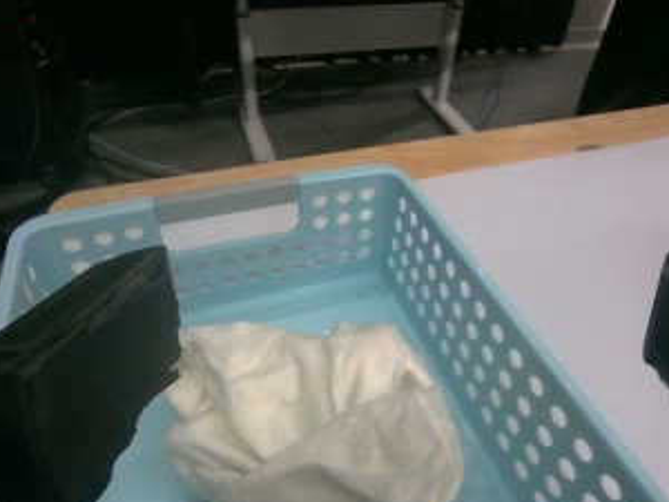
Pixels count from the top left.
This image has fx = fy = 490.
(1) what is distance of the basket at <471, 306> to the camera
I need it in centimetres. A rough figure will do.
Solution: 24 cm
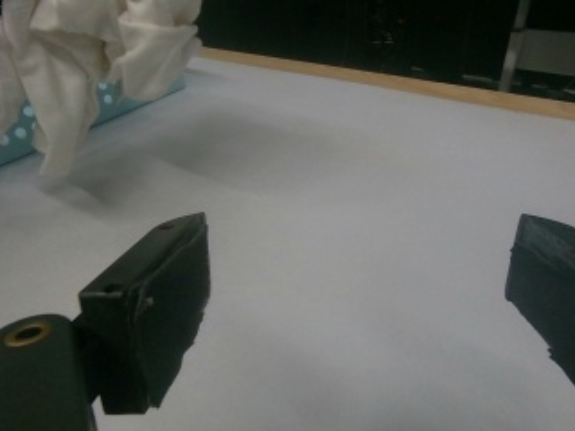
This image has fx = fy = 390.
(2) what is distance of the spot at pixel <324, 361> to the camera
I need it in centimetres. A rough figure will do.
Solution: 19 cm
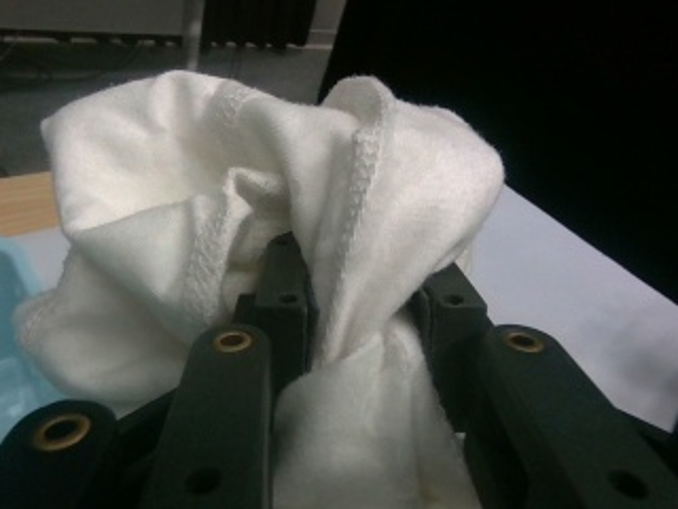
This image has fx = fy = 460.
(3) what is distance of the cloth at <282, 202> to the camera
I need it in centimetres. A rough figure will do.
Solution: 9 cm
